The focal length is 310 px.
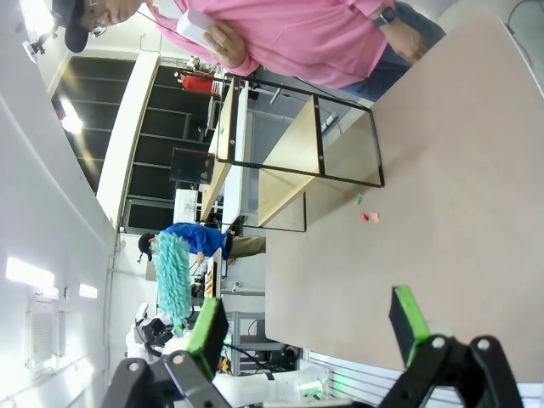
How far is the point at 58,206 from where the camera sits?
2.627 metres

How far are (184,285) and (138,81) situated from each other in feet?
20.542

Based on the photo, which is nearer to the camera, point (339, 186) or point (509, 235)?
point (509, 235)

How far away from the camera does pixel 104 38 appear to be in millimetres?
5166

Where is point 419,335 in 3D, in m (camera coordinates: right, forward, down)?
(0.055, 0.096, 0.044)

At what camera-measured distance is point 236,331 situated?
2156 millimetres

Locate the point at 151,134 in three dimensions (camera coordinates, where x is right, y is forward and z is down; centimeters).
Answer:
(-227.4, 570.8, -155.5)

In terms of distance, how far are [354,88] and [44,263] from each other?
2925mm

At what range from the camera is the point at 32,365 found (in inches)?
75.76

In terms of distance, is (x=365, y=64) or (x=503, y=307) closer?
(x=503, y=307)

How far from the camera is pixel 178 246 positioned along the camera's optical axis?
29.93 inches

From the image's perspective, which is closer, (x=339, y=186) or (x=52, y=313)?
(x=339, y=186)

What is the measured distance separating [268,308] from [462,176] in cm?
92.2

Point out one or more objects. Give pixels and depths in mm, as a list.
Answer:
- shelf [289,150]: 730 mm

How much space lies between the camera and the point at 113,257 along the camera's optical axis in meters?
4.972

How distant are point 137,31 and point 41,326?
562.0 centimetres

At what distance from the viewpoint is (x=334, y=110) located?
2.301 m

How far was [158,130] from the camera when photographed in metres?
5.755
